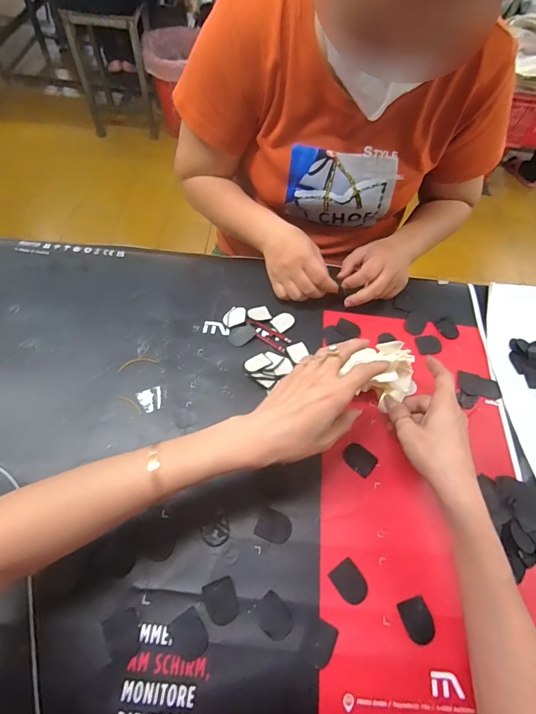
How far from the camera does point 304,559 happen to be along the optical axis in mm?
365

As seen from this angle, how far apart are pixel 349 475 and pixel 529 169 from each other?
2140 millimetres

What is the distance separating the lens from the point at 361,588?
0.356 metres

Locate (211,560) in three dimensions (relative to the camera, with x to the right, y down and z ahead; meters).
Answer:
(-0.053, 0.191, 0.360)

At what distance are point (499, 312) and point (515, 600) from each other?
37.3cm

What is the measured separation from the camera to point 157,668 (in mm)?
320

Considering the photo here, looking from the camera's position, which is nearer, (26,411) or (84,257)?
(26,411)

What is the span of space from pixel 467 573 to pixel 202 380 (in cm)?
31.8

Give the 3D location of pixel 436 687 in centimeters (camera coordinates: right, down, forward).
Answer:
(14.2, 27.9, 32.2)

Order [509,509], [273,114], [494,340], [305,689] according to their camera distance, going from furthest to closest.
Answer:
[494,340]
[273,114]
[509,509]
[305,689]

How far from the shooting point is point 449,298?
53.9 cm

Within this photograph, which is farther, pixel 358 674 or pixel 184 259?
pixel 184 259

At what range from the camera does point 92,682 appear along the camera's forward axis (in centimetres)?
31.5

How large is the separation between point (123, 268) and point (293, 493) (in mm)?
374

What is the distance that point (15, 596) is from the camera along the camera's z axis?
336 mm

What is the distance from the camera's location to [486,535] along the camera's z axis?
0.295 m

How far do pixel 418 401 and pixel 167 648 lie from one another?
33.2cm

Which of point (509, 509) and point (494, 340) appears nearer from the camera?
point (509, 509)

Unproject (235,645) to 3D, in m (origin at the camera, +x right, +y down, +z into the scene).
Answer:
(-0.028, 0.247, 0.329)

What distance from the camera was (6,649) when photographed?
0.328 m

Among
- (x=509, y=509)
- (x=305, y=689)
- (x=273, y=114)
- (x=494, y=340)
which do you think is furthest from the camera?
(x=494, y=340)

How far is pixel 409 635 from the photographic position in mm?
339

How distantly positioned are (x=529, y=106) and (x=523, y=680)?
161.7 centimetres
